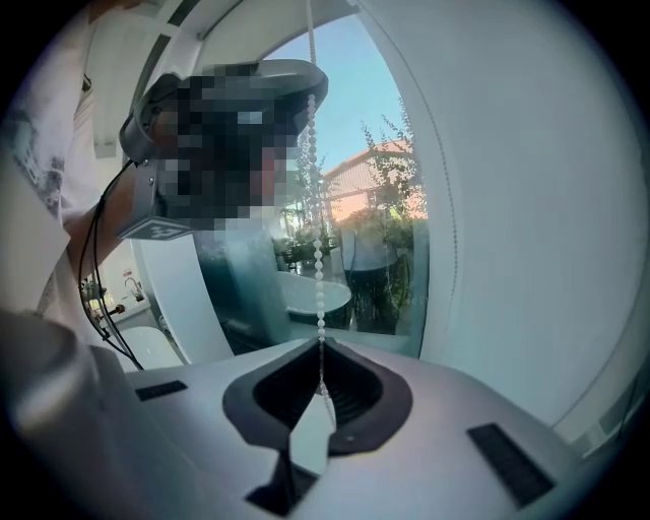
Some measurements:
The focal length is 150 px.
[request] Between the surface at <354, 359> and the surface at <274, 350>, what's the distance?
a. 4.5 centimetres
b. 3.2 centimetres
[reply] a.
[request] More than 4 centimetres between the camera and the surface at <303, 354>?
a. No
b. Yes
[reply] b.
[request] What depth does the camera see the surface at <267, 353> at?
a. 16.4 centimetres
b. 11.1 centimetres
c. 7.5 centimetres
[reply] c.
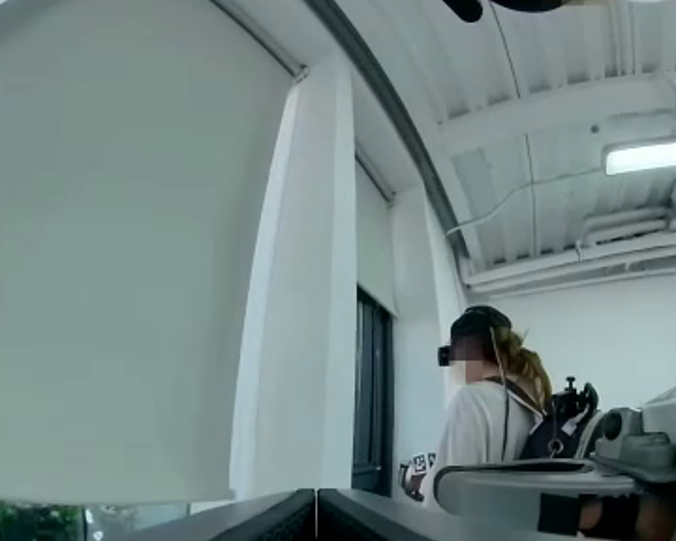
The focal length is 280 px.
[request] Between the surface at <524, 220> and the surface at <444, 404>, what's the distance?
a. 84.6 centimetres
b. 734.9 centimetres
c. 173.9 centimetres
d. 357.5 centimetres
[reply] c.
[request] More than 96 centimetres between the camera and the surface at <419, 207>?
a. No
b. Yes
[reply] b.
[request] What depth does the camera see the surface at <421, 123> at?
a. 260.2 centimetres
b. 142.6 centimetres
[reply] b.
